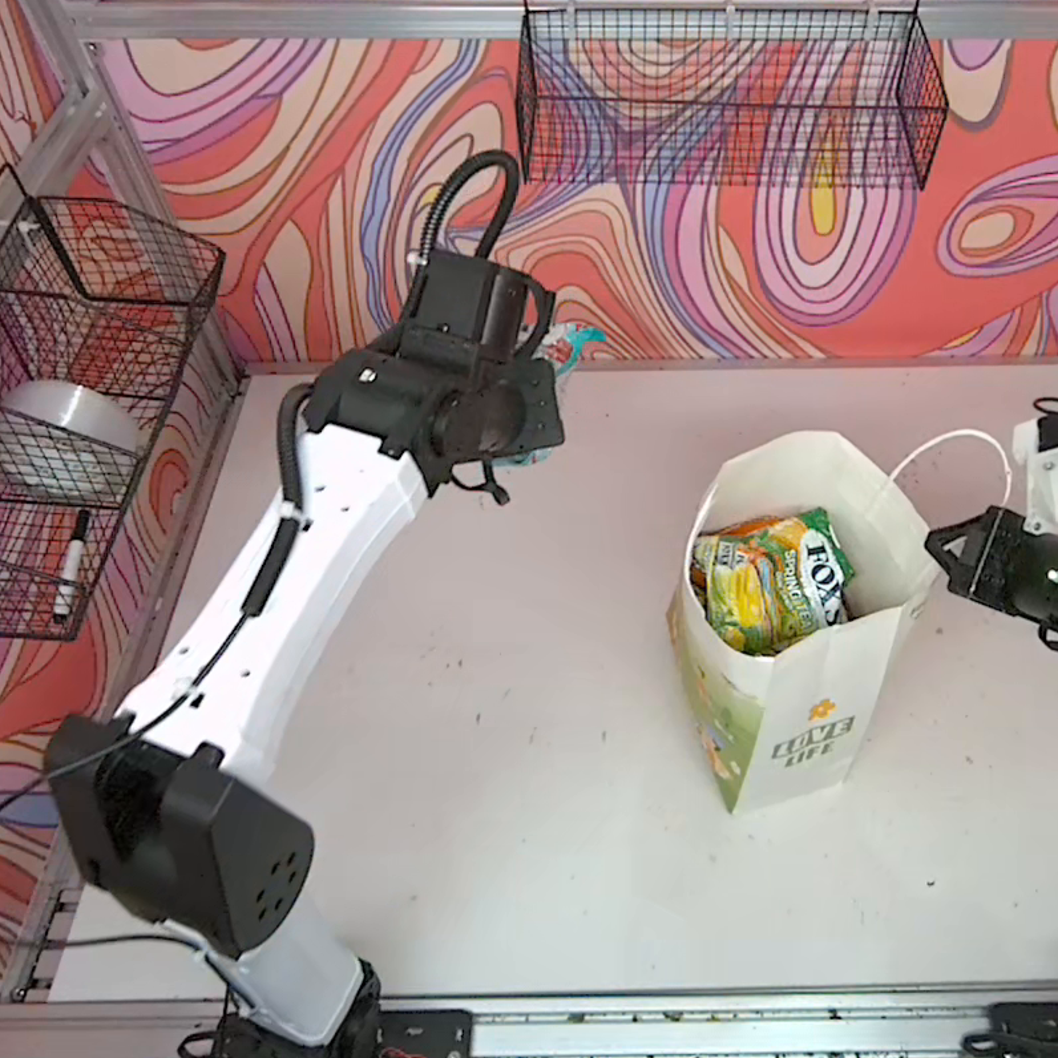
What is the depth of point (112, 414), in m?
0.75
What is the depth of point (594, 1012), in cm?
78.0
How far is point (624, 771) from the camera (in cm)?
91.1
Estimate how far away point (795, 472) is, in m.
0.83
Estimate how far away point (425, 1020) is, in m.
0.76
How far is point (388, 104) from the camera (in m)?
1.01
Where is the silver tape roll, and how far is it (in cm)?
(77, 415), 74.6 cm
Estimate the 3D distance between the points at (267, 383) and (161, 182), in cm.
28.3
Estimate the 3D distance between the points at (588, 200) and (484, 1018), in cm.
81.3
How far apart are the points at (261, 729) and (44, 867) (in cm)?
61.9
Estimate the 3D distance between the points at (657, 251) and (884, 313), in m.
0.30
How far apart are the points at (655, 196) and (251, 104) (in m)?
0.43
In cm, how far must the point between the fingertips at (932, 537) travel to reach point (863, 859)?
30.4
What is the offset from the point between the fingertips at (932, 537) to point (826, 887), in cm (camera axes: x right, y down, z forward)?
-7.0, 30.8, 7.5
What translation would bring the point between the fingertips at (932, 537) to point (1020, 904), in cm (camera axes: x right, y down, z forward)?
9.2, 31.6, 6.1
